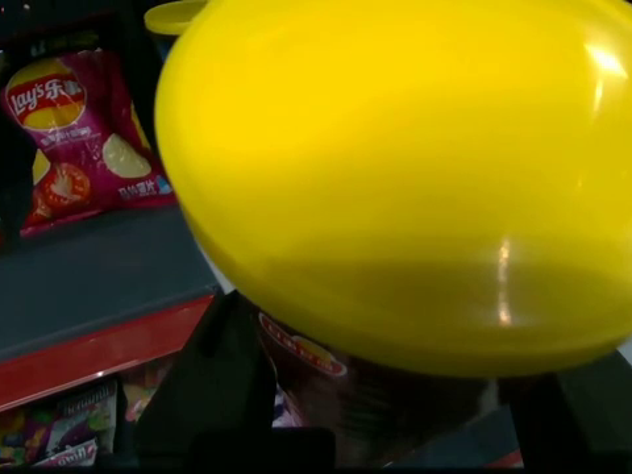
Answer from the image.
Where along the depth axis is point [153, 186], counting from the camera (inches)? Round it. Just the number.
19

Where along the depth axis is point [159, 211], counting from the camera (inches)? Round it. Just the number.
20

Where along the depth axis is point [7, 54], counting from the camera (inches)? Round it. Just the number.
19

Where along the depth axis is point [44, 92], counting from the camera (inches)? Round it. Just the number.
18

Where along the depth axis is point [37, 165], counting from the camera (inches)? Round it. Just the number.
19

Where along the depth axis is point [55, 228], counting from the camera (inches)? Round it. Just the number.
20

